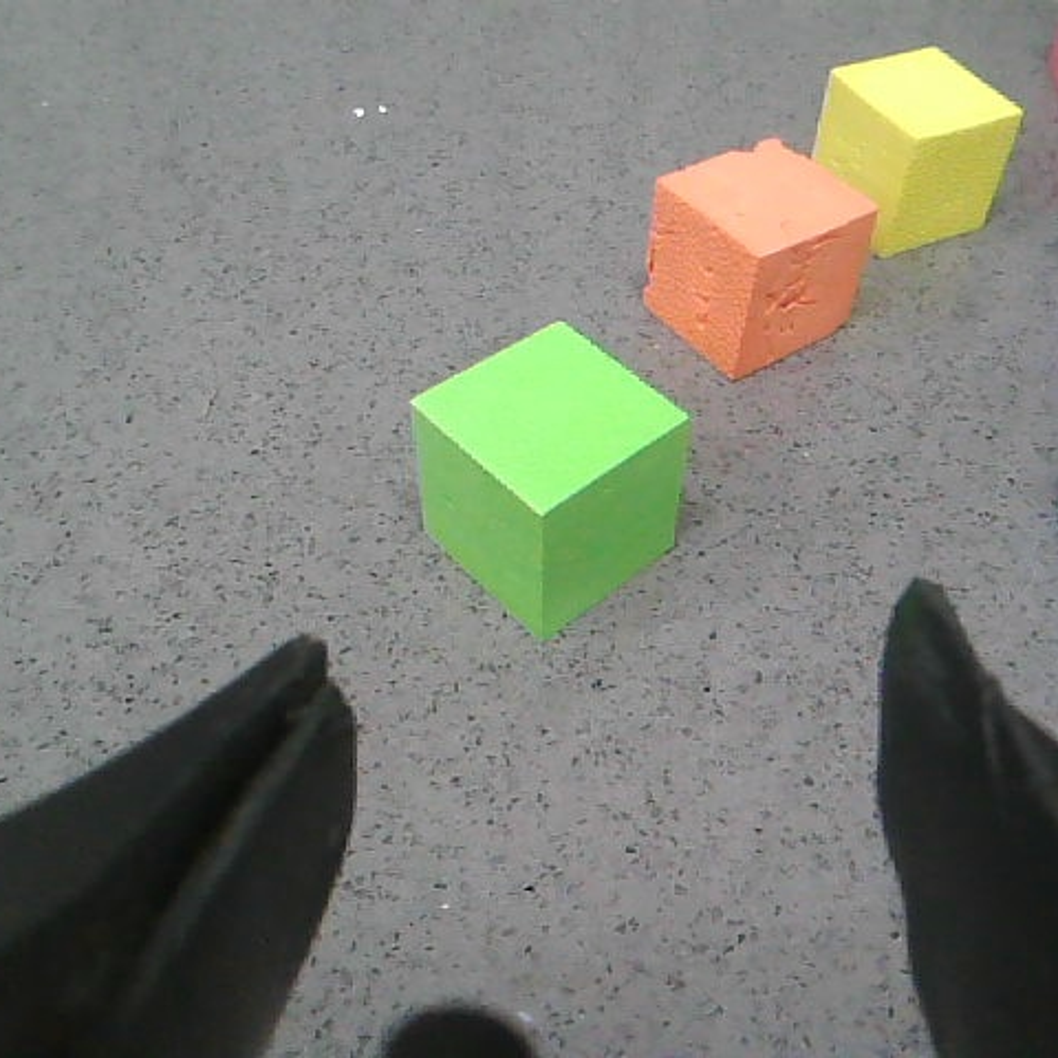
For the green cube at (549, 474), is its width over 4cm?
A. Yes B. No
A.
Estimate the camera's range to the green cube at (549, 474).
A. 15cm B. 30cm
B.
